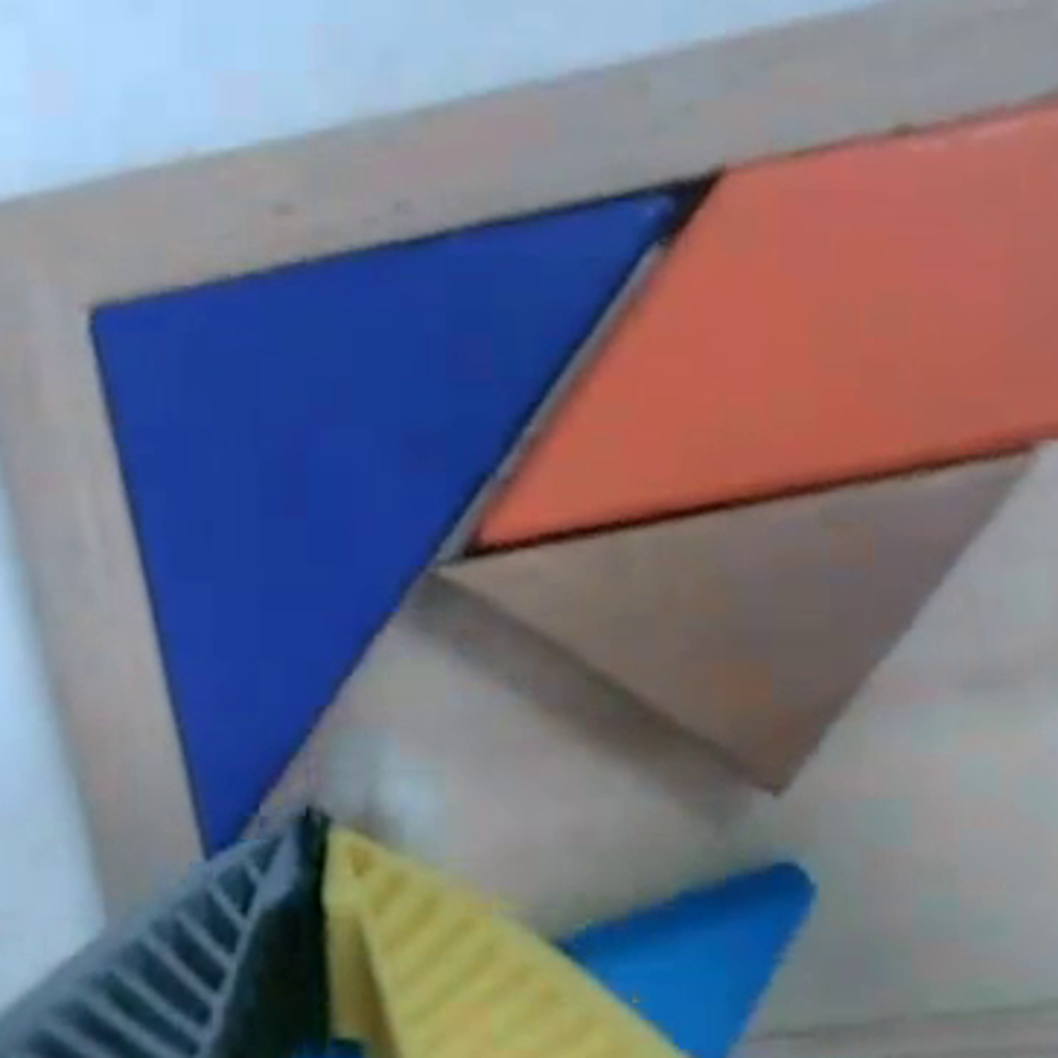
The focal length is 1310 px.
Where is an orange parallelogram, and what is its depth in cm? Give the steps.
Position in the image: (922, 281)
Opposite edges: (870, 141), (937, 463)
Size in pixels = sqrt((937 - 870)**2 + (463 - 141)**2) = 329 px
Actual size ~ 2.5 cm
Distance from the camera = focal length * actual size / size in pixels = 1310 * 2.5 / 329 = 10.0 cm
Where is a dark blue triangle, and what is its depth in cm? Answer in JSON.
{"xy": [310, 467], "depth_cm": 10.7}
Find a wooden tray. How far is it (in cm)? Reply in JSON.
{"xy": [45, 572], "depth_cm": 11.3}
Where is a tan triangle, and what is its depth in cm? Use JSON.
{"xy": [753, 613], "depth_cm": 10.8}
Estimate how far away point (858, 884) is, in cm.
11.7
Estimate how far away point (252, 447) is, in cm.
10.7
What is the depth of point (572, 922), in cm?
12.0
